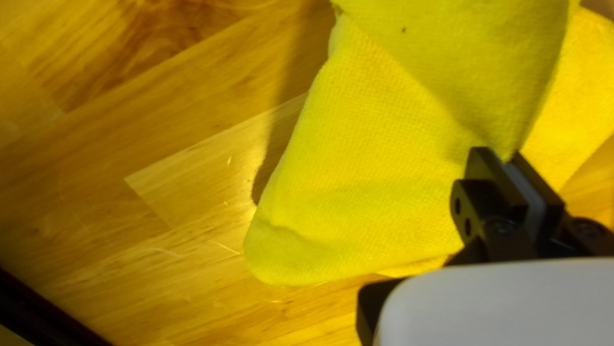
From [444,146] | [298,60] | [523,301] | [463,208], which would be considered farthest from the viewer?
[298,60]

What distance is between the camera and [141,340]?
337 millimetres

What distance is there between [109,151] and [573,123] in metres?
0.236

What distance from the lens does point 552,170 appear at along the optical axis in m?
0.180

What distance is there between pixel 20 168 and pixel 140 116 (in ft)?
0.270

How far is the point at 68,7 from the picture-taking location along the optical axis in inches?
7.60

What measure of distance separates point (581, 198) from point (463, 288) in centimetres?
24.5

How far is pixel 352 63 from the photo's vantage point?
165 millimetres

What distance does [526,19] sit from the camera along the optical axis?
0.430ft

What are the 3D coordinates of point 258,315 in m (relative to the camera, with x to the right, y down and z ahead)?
(-0.038, 0.113, 0.321)

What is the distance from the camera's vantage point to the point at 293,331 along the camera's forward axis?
0.335 meters

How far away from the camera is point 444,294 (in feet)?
0.232

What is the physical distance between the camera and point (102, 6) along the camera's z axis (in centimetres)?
19.3

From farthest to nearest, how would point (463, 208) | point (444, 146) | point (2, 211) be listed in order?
1. point (2, 211)
2. point (444, 146)
3. point (463, 208)

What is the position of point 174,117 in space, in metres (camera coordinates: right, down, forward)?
(-0.072, -0.030, 0.225)

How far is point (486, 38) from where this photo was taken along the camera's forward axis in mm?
137

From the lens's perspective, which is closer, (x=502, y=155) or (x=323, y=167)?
(x=502, y=155)

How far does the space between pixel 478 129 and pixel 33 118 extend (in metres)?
0.224

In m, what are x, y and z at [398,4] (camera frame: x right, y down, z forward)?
(0.034, -0.062, 0.148)

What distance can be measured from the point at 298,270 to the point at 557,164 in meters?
0.132

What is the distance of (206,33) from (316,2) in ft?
0.182

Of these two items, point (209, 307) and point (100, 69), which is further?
point (209, 307)
